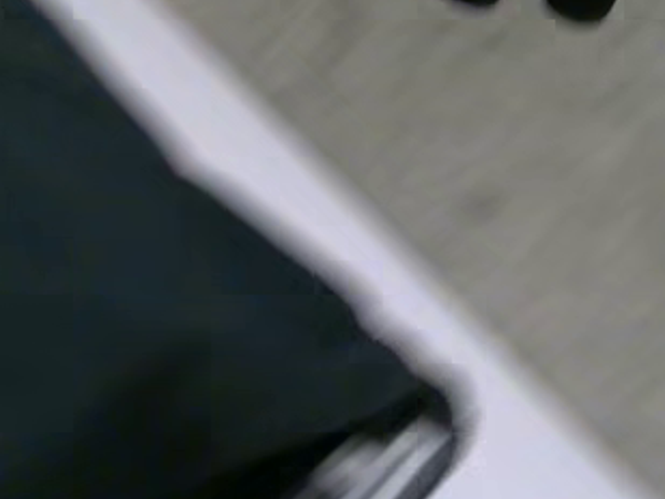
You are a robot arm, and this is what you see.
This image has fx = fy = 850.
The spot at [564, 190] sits 24.1 inches from the camera.
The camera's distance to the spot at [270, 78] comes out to 27.6 inches.
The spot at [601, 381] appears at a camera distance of 24.6 inches.
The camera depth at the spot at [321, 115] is 27.0 inches.
